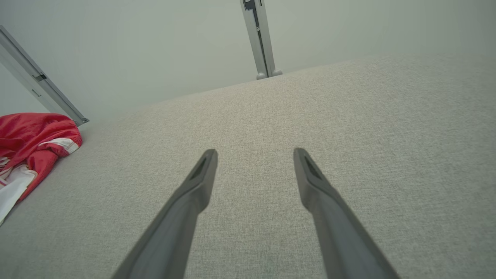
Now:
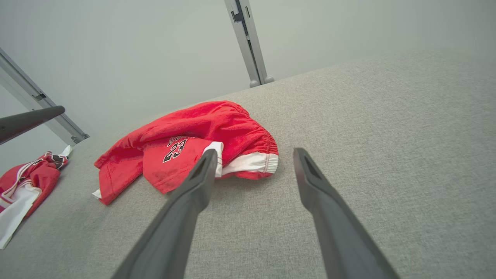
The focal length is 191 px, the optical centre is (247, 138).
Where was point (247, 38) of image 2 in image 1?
[257, 29]
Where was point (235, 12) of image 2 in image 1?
[247, 0]
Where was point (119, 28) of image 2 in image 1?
[125, 9]
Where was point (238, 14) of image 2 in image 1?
[249, 2]
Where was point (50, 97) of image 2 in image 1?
[51, 78]
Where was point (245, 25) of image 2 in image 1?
[256, 15]
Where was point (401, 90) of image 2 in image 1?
[424, 90]
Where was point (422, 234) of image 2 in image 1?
[449, 246]
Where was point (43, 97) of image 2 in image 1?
[44, 77]
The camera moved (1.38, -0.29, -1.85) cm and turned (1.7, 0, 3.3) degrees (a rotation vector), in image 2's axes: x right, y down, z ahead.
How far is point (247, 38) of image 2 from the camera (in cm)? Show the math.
Match in image 1: (257, 29)
Lens distortion: small
With the camera's turn undone = (257, 29) rotated by (-1.7, 0, -3.3) degrees = (251, 36)
Disparity in x = 251 - 247 = 4 px, too small to triangulate
Estimated depth ≈ 73.0 cm
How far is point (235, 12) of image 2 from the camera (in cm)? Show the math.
Match in image 1: (247, 0)
Lens distortion: small
With the camera's turn undone = (247, 0) rotated by (-1.7, 0, -3.3) degrees = (239, 9)
Disparity in x = 239 - 235 = 4 px, too small to triangulate
Estimated depth ≈ 67.2 cm
